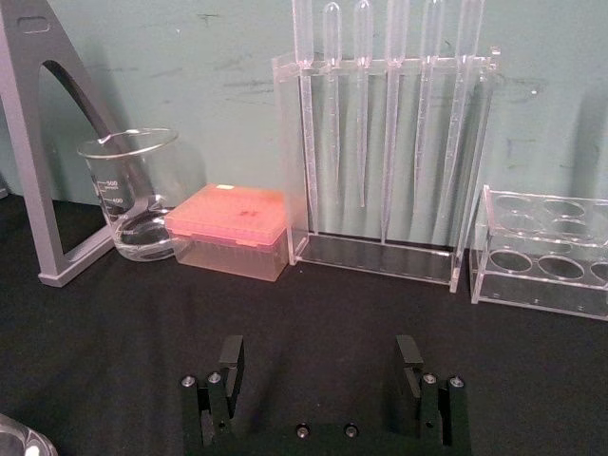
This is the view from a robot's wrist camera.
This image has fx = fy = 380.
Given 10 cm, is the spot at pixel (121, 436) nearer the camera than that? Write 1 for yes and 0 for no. 0
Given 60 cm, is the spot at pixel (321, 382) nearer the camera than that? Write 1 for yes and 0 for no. 1
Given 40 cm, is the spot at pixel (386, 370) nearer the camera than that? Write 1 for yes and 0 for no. 1
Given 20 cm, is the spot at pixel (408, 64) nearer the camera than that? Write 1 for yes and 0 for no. 0
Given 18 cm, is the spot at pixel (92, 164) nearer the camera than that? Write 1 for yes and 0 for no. 0
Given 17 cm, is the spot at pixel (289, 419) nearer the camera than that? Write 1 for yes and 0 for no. 0
